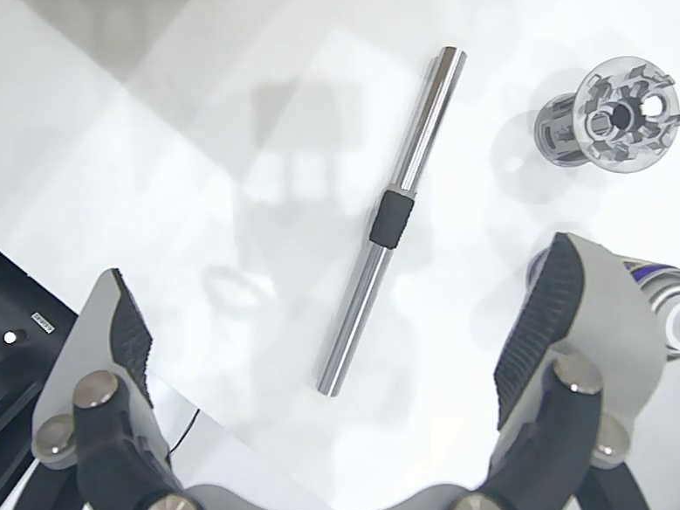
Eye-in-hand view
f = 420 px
### how wide the grey spool is?
a: 0.126 m
b: 0.075 m
c: 0.211 m
d: 0.045 m
b

### In this image, which is closer: the upright spray can or the grey spool?
a: the upright spray can
b: the grey spool
a

### What's the distance from my viewpoint to the shiny metal rod?
a: 0.060 m
b: 0.250 m
c: 0.123 m
b

